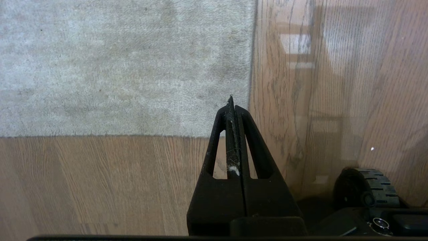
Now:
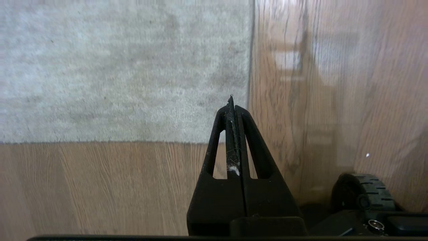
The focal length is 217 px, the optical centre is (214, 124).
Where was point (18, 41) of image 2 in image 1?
[6, 30]
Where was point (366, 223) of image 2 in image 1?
[370, 221]
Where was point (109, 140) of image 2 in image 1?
[106, 133]
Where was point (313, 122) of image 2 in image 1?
[317, 115]
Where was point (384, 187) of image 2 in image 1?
[388, 183]
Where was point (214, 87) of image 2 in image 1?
[214, 79]
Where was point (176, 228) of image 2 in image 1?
[176, 222]
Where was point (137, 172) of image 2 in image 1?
[136, 166]
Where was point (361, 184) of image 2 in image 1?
[366, 179]
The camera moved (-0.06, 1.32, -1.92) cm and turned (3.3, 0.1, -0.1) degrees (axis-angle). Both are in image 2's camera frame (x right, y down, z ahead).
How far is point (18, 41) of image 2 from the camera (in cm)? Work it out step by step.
In image 1: (6, 30)
Lens distortion: small
Corrected for the turn = (6, 30) rotated by (-3.3, -0.1, 0.1) degrees = (10, 44)
Shift in x = 10 − 18 = -8 px, too small to triangulate
Depth ≈ 47.9 cm
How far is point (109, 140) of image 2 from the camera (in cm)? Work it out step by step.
In image 1: (106, 133)
Lens distortion: small
Corrected for the turn = (106, 133) rotated by (-3.3, -0.1, 0.1) degrees = (105, 145)
Shift in y = 145 − 140 = 5 px, too small to triangulate
Depth ≈ 54.0 cm
